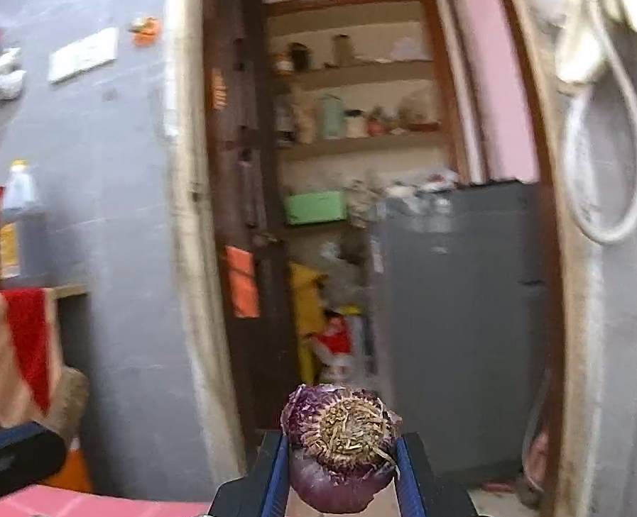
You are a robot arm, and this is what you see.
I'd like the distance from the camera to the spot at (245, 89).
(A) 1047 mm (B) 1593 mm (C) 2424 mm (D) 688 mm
(B) 1593 mm
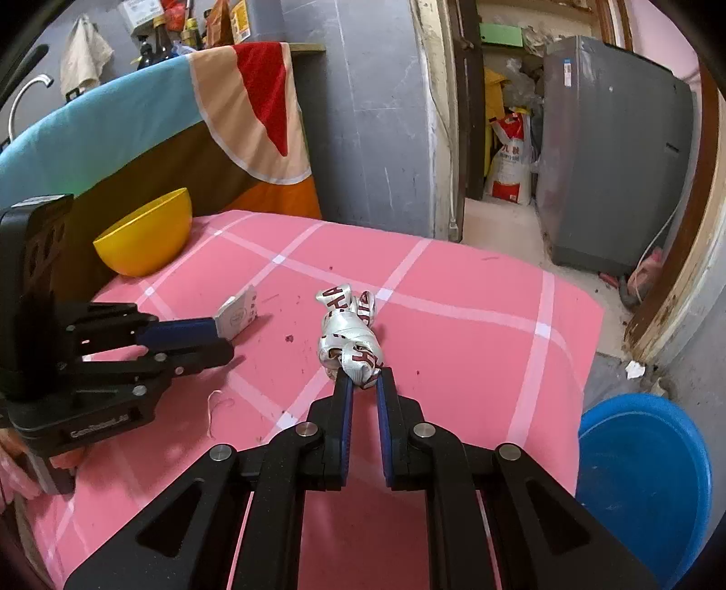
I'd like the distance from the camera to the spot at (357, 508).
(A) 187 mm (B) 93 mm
(B) 93 mm
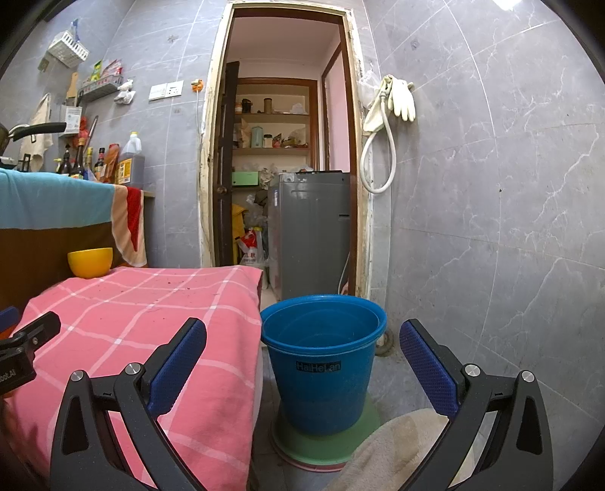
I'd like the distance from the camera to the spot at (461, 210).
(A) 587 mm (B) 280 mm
(A) 587 mm
